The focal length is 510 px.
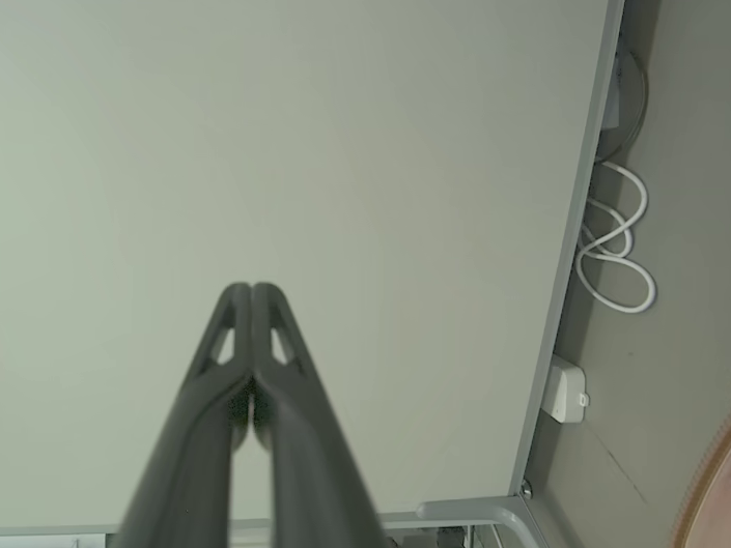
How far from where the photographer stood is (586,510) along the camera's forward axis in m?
0.905

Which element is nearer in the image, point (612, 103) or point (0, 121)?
point (0, 121)

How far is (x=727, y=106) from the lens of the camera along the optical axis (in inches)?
23.88

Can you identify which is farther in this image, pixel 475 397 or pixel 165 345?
pixel 475 397

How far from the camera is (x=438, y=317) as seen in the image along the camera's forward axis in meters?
0.790

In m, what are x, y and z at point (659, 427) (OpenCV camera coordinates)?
(0.375, 0.199, 0.735)

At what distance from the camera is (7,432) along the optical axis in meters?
0.726

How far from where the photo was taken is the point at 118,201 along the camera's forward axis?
2.004ft

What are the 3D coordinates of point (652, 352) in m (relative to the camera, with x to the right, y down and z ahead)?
(0.367, 0.102, 0.739)

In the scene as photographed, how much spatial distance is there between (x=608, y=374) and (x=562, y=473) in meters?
0.242

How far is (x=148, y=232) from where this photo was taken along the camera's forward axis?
2.090 feet

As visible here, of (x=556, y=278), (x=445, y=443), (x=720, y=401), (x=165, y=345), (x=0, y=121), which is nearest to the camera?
(x=0, y=121)

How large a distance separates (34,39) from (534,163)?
2.085 feet

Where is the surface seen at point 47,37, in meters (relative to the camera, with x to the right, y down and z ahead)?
(-0.360, -0.273, 0.514)

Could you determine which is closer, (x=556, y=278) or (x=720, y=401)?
(x=720, y=401)

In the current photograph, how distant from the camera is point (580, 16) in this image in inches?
25.33

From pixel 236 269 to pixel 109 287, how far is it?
0.602 ft

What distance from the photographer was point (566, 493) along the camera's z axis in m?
0.961

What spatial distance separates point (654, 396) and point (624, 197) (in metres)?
0.268

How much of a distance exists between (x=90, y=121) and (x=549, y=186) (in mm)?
599

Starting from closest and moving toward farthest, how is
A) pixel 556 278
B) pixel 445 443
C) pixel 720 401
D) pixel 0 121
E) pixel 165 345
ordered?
1. pixel 0 121
2. pixel 720 401
3. pixel 165 345
4. pixel 556 278
5. pixel 445 443

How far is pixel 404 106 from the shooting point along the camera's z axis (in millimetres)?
642

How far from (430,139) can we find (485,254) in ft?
0.620
